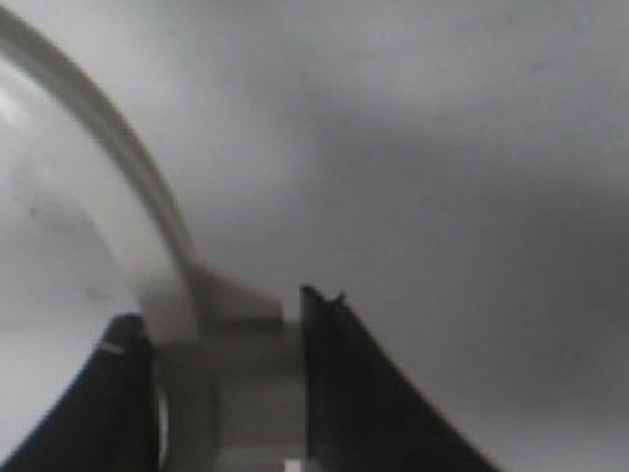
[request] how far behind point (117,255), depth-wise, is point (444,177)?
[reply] 0.074 m
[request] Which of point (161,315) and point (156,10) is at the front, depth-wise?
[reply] point (161,315)
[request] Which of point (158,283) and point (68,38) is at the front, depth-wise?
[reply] point (158,283)
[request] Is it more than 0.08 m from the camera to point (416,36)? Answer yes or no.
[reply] yes
